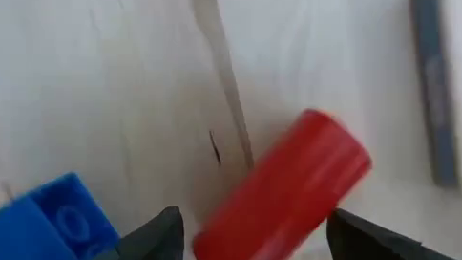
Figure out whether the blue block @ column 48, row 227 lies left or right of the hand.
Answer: left
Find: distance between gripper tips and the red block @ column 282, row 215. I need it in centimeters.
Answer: 1.6 cm
